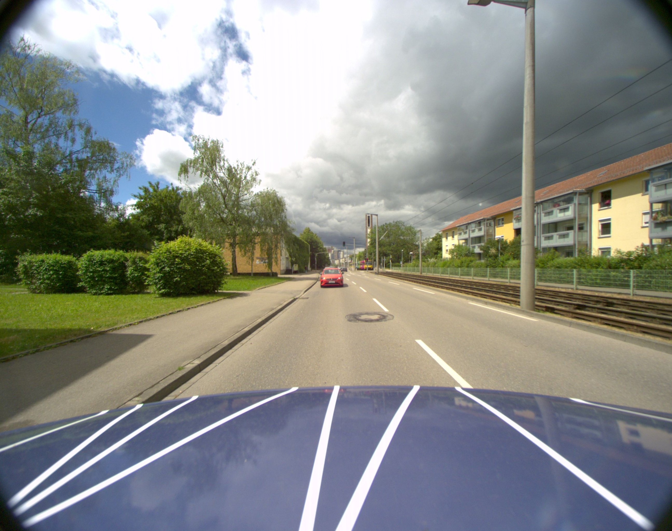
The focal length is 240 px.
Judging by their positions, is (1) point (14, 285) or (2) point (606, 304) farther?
(1) point (14, 285)

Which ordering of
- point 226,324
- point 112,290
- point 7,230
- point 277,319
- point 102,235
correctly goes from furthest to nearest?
point 102,235
point 7,230
point 112,290
point 277,319
point 226,324

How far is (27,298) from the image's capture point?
1021 cm

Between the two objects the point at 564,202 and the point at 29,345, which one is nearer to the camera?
the point at 29,345

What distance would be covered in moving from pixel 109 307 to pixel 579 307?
16582 mm

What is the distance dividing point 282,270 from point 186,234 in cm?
1550

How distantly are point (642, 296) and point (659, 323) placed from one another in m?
6.39

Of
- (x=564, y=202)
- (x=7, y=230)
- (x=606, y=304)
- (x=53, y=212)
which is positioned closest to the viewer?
(x=606, y=304)

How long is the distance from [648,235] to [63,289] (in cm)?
3674

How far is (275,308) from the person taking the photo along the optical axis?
9110 millimetres

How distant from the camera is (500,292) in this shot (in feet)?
46.2

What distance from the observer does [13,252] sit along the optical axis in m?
16.0

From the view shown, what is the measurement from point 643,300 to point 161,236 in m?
37.7

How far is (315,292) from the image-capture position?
15.1 m

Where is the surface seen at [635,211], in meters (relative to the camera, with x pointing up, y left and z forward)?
(4.65, -24.66, 19.49)

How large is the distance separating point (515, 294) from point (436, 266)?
25256mm

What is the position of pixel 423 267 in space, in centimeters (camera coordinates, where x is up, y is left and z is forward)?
(14, -1348, 3698)

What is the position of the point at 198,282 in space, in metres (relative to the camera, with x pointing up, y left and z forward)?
(-0.60, 5.95, 10.13)

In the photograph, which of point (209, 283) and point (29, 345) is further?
point (209, 283)

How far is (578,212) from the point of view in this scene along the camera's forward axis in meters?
22.5

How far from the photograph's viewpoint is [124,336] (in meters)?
5.36

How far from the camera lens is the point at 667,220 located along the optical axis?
16277 millimetres

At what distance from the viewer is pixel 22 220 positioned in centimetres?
1501
